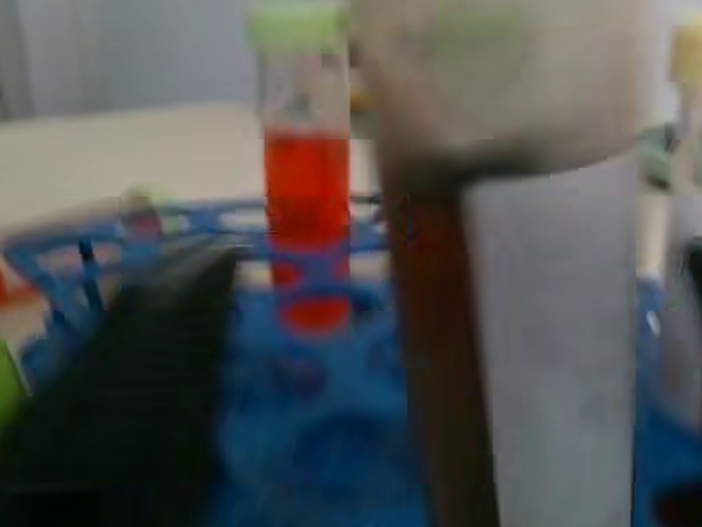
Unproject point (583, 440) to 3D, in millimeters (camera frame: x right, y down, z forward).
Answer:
(29, 22, 87)

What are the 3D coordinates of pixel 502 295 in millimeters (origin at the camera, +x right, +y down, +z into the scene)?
(17, 4, 79)

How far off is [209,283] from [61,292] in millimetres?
118

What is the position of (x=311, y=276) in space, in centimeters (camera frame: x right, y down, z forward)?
(-1.2, 0.4, 22.0)

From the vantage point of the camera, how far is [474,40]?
0.07 m

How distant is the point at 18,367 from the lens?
0.19 metres

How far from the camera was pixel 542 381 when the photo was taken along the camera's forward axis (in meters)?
0.08

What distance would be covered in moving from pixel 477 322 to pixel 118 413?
39 mm

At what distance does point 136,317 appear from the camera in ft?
0.24

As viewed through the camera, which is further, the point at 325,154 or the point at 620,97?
the point at 325,154

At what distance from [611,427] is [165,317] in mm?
56

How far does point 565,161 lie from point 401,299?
27 mm

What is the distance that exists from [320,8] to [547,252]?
0.525 ft

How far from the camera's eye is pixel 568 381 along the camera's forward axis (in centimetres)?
8.3

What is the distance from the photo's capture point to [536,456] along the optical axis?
0.09 m

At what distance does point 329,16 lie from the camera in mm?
212

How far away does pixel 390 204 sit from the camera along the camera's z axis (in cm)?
8.3

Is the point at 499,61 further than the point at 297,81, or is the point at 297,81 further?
the point at 297,81

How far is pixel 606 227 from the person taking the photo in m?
0.08

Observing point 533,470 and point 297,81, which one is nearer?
point 533,470
